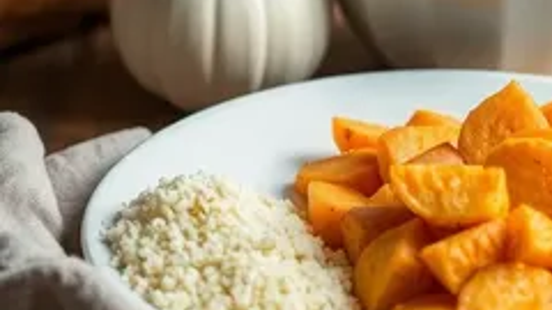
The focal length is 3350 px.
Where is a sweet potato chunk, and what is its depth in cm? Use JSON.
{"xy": [451, 194], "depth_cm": 107.9}
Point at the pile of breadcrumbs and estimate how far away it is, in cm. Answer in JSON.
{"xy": [235, 265], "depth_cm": 109.2}
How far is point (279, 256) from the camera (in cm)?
110.2
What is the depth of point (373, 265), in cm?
108.4
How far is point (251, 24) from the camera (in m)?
1.246
